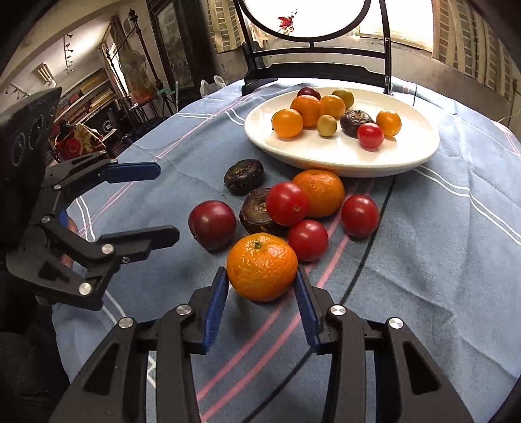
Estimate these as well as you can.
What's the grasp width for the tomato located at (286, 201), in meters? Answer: ~0.028 m
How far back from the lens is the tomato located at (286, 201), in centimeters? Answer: ~12.7 cm
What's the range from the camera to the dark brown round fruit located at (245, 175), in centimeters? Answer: ~18.7 cm
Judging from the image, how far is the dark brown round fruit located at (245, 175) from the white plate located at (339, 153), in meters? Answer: ~0.105 m
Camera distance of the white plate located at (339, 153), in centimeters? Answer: ~19.8 cm
